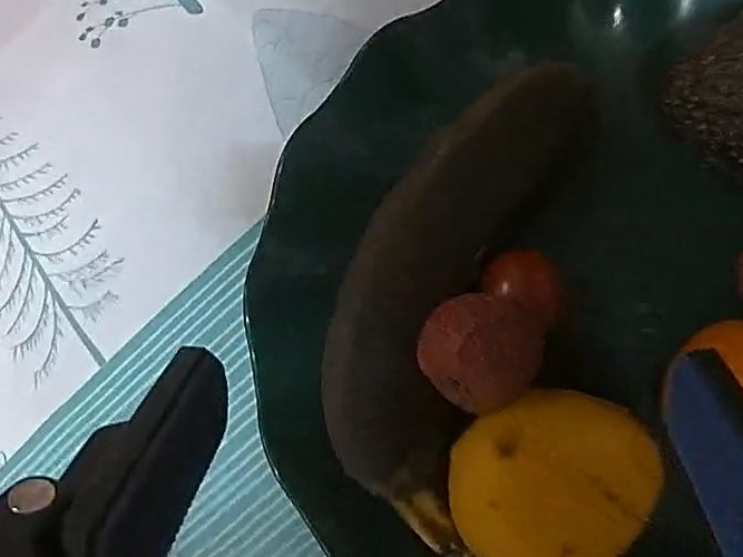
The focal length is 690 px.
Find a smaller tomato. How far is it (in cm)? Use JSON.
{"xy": [527, 277], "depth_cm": 18.7}
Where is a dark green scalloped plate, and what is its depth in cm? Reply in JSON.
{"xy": [644, 232], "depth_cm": 21.2}
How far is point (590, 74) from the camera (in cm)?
22.8
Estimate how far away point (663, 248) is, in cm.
21.0
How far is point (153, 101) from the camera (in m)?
0.25
